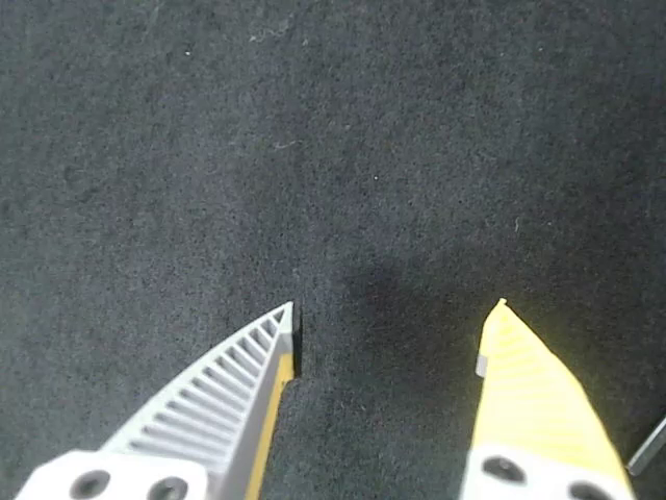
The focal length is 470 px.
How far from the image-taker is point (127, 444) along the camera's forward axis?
8.3 cm

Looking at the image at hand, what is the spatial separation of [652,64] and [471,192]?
0.220ft

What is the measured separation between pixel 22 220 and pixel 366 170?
4.72 inches

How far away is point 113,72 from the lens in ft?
0.531

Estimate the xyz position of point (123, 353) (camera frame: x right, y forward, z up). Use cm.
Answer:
(-6.7, 16.0, -3.7)

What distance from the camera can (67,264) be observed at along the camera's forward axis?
163 mm

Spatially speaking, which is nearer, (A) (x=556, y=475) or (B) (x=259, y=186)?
(A) (x=556, y=475)

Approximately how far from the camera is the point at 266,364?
10.5 centimetres

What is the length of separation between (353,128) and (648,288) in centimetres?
10.3

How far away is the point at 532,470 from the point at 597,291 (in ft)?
0.320

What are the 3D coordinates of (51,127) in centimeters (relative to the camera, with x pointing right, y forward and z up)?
(-9.3, 16.4, 4.1)

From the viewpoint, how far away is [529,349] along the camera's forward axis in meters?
0.097

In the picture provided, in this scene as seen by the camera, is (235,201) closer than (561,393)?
No

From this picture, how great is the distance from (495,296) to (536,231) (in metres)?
0.024

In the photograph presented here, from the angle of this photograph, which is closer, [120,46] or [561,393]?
[561,393]

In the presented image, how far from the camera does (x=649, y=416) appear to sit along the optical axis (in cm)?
14.4

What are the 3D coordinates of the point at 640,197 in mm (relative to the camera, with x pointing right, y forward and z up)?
(97, 145, 15)

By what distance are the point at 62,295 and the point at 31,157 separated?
0.049 metres

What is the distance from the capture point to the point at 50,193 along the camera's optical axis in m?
0.164

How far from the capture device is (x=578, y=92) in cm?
14.7

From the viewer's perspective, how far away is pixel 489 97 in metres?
0.149
